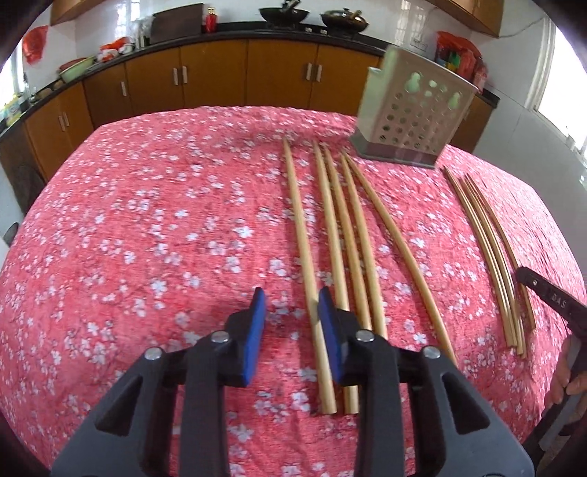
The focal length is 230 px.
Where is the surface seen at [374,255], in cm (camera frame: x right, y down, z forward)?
(6.2, 1.2, 16.5)

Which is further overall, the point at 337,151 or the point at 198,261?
the point at 337,151

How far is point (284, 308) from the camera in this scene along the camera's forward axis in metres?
0.132

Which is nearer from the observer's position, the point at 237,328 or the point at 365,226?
the point at 237,328

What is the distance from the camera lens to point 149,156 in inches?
8.48

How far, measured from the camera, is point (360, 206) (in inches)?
7.37

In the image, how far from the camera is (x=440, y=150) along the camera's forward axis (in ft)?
0.807

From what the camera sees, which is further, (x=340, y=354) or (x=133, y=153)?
(x=133, y=153)

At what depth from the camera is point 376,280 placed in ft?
0.476

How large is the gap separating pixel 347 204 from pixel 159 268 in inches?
6.35

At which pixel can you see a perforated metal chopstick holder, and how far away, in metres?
(414, 109), 0.195 metres

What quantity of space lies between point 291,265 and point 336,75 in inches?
52.50

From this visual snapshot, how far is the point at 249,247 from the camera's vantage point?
155 millimetres

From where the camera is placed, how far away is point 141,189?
180mm

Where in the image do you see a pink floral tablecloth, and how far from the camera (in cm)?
(146, 219), 16.0 cm

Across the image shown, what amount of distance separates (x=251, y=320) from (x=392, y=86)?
23.8 cm

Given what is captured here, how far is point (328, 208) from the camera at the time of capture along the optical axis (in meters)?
0.182

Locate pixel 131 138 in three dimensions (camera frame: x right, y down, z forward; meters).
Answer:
(-0.234, -0.146, 0.240)

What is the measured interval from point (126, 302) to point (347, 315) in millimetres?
137
